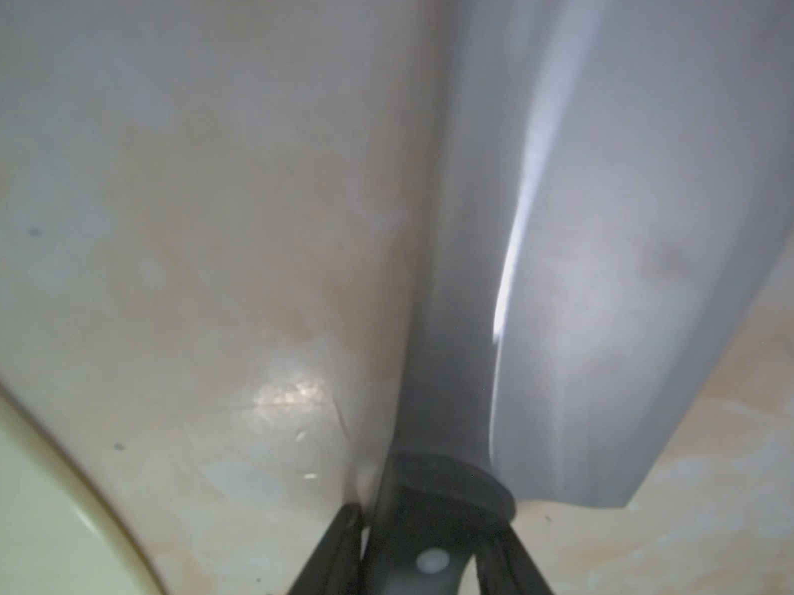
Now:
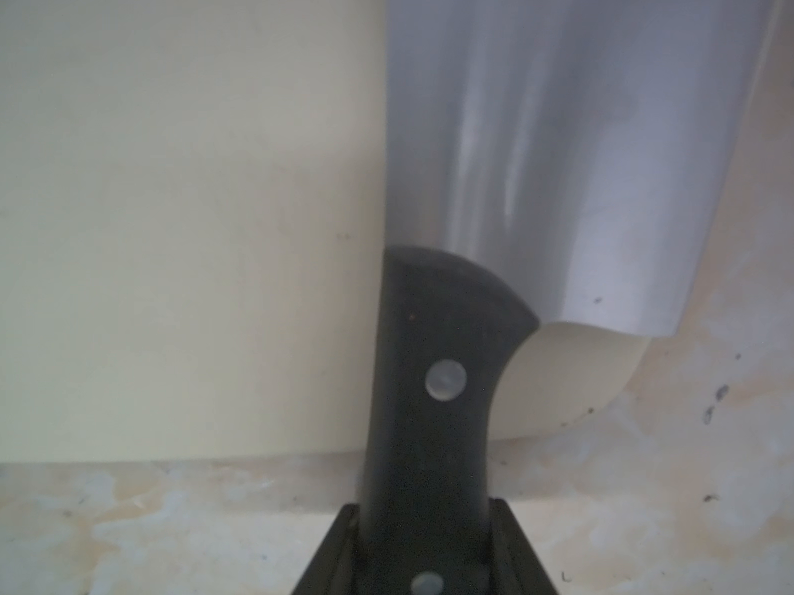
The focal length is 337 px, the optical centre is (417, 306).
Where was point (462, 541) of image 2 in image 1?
moved
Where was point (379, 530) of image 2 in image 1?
moved
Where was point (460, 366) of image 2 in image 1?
moved
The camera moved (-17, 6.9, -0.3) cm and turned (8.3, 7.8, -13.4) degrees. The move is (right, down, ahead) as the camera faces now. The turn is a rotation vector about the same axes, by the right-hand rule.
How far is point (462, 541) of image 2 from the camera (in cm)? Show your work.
Same point in image 1: it moved, so can't triangulate
Depth by eye ≈ 6.8 cm
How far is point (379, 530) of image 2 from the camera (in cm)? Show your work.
Same point in image 1: it moved, so can't triangulate
Depth by eye ≈ 6.7 cm
